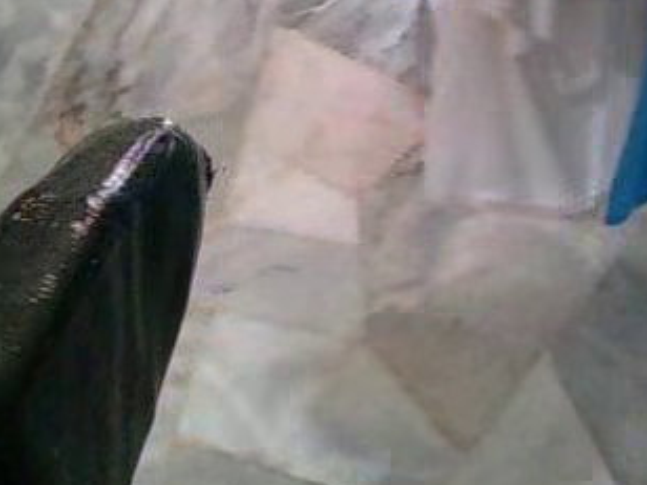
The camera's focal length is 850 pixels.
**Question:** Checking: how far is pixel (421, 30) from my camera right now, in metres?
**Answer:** 1.280 m.

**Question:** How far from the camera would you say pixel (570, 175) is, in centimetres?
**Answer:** 98.4 cm.

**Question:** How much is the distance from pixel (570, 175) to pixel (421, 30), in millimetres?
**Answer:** 409 mm.

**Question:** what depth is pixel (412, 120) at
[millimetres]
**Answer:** 1155 mm.

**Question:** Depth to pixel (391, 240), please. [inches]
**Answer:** 40.5 in.

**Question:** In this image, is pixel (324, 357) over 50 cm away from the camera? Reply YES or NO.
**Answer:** YES.

